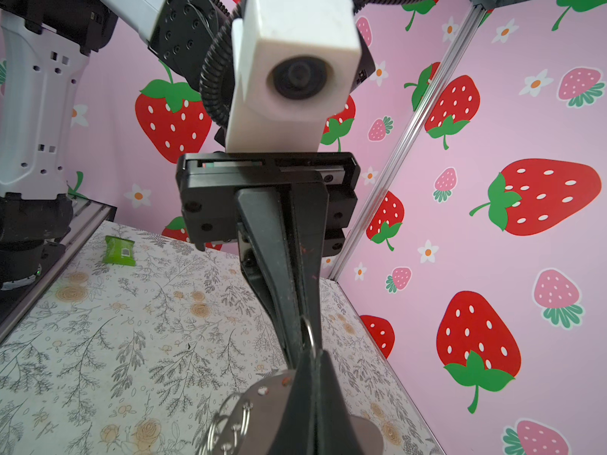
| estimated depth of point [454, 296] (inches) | 23.8 |
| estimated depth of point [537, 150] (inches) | 21.0 |
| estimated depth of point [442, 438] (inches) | 21.2 |
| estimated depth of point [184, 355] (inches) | 17.1 |
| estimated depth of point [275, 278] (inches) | 4.4 |
